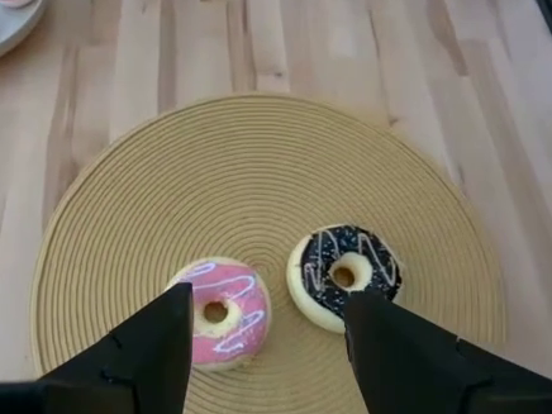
1. Relative to the cream donut at pixel [343, 263], is a rightward gripper move in the camera view a move away from or toward it?
Options: toward | away from
toward
2. Which would survive longer if the image were gradually cropped from the left: the pink-iced donut at pixel [231, 296] or the cream donut at pixel [343, 263]?
Options: the cream donut | the pink-iced donut
the cream donut
